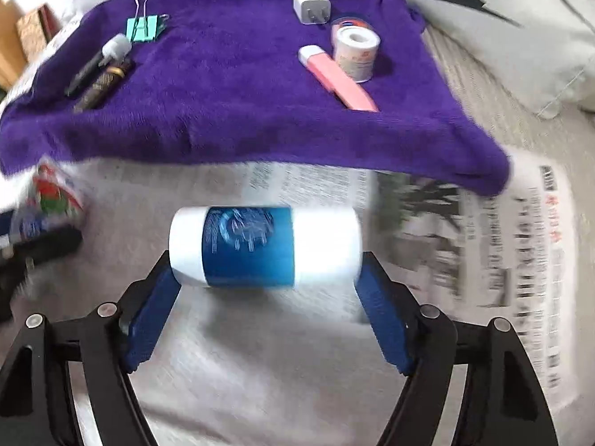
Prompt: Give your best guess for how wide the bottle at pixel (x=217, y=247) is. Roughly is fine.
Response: 3 cm

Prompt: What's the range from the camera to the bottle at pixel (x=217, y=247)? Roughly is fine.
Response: 10 cm

